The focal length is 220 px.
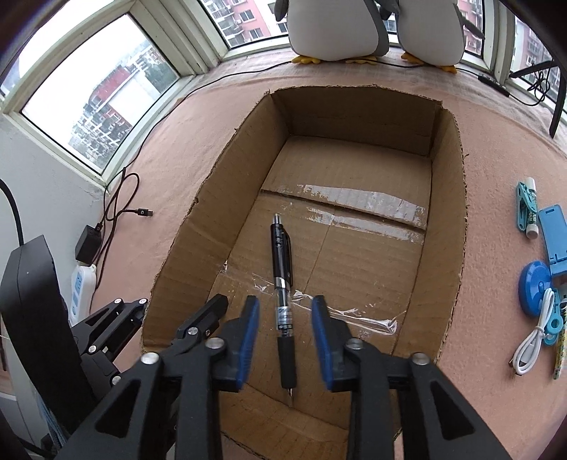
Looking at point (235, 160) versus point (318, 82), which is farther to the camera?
point (318, 82)

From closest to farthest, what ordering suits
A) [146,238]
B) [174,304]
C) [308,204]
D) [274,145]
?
[174,304] → [308,204] → [274,145] → [146,238]

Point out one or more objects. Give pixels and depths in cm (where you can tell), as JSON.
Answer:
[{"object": "white cable", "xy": [532, 340]}, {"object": "blue stand", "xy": [555, 237]}, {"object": "open cardboard box", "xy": [447, 226], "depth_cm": 10.6}, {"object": "black click pen", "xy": [282, 290], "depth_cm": 15.5}, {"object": "glue stick", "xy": [533, 217]}, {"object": "blue round case", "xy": [535, 292]}]

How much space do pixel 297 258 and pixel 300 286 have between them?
0.076 feet

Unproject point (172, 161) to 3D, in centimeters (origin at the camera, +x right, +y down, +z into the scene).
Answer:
(-17.9, -13.4, 29.8)

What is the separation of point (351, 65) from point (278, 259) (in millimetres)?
345

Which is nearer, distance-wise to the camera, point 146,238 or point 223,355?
point 223,355

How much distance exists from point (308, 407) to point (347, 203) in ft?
0.54

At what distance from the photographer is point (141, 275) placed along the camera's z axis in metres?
0.24

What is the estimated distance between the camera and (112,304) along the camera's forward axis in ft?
0.45

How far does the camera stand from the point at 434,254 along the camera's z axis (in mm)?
116

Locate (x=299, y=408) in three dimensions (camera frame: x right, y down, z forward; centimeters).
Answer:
(1.1, 12.2, 13.0)

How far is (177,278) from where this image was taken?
151mm

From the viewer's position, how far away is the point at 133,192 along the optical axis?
12.31 inches

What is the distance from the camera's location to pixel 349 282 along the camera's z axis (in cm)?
15.3

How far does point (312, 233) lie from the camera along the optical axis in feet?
0.58

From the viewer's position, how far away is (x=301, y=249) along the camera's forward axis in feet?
0.57

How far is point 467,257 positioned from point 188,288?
22.9cm
